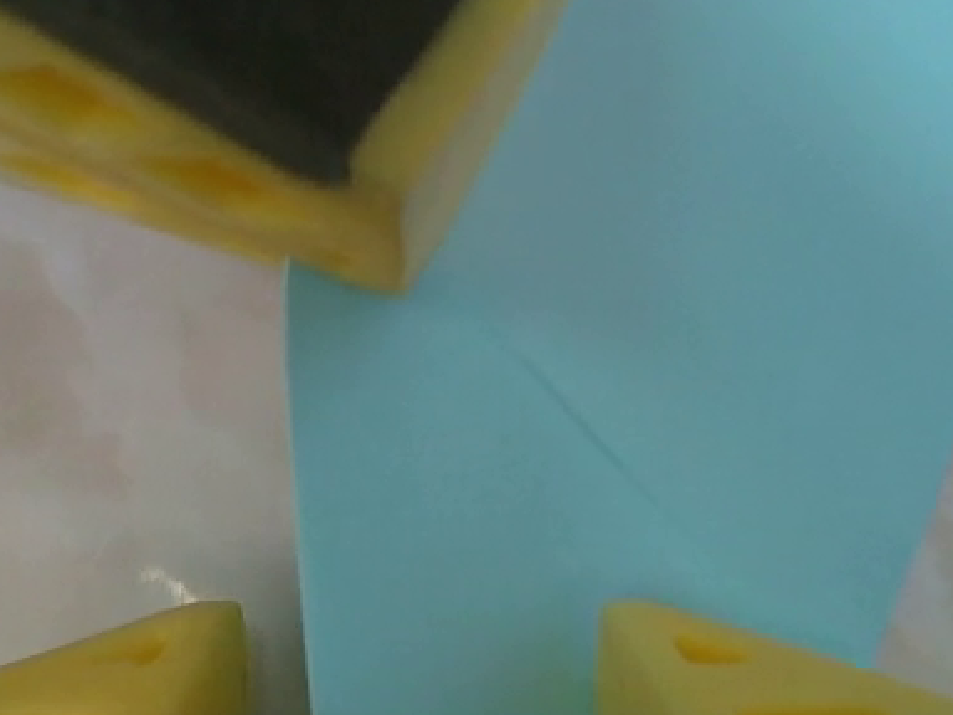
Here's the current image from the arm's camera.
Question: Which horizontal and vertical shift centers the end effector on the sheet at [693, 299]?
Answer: Right 3 cm; up 2 cm

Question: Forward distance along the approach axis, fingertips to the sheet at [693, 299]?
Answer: About 4 cm

